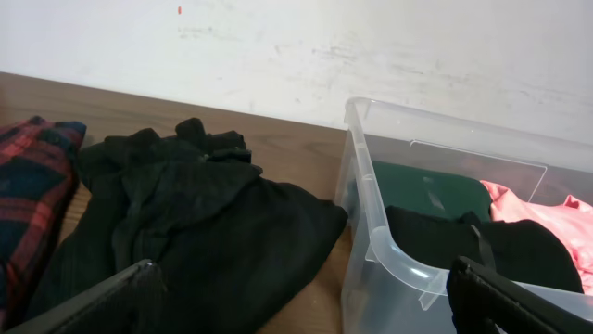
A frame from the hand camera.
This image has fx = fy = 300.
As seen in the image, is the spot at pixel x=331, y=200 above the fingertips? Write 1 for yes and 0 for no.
1
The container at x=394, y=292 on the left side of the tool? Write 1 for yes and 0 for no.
0
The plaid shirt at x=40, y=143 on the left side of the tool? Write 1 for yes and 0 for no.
1
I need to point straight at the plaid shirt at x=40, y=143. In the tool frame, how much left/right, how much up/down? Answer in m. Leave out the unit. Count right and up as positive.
(-0.278, -0.046)
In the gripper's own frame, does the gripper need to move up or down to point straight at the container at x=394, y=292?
down
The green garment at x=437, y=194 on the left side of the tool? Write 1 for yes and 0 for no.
0
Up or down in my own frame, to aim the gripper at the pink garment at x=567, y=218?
down
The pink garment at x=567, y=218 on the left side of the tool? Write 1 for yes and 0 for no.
0
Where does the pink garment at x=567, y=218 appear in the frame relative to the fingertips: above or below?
above
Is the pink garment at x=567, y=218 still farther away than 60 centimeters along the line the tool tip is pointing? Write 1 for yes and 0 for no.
0
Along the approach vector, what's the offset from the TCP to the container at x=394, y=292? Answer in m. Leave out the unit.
0.056
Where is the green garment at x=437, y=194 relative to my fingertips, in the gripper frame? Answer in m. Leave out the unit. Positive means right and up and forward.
(0.157, -0.103, 0.220)
